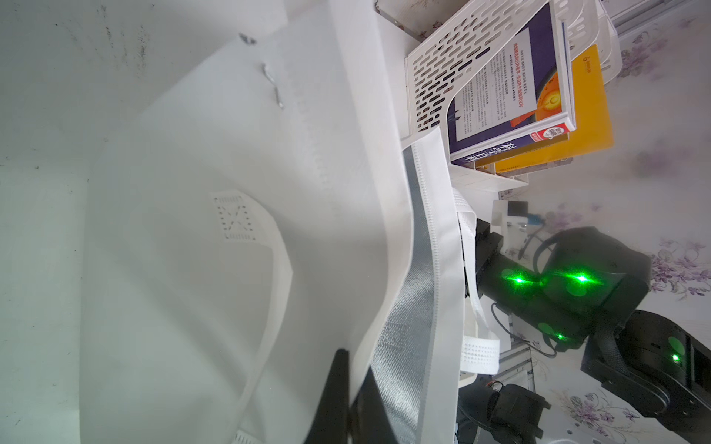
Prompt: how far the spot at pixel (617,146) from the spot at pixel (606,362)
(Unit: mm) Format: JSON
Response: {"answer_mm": 620}

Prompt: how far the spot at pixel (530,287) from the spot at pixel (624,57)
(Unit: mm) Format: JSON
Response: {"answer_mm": 704}

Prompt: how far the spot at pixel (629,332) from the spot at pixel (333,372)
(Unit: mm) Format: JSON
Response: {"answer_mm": 323}

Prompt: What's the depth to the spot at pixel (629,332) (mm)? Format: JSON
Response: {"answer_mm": 240}

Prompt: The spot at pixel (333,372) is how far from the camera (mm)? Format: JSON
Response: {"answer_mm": 79}

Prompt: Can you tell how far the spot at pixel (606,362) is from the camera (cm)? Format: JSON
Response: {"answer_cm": 24.3}

